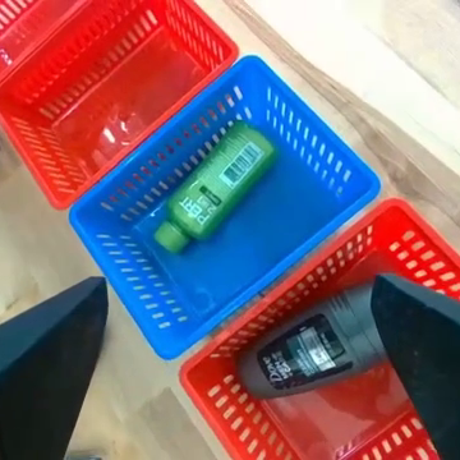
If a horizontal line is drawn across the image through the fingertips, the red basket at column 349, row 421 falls below it.
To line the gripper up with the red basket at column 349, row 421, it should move 74 millimeters to the right and 143 millimeters down.
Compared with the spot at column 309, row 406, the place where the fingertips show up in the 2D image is higher.
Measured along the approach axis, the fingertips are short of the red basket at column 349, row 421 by 100 millimeters.
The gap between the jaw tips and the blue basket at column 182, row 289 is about 187 millimeters.
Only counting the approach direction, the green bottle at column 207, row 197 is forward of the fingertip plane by 163 millimeters.
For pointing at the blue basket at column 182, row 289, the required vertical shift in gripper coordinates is down.
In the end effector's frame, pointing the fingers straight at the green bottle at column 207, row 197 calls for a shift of 13 millimeters to the left and 20 millimeters down.
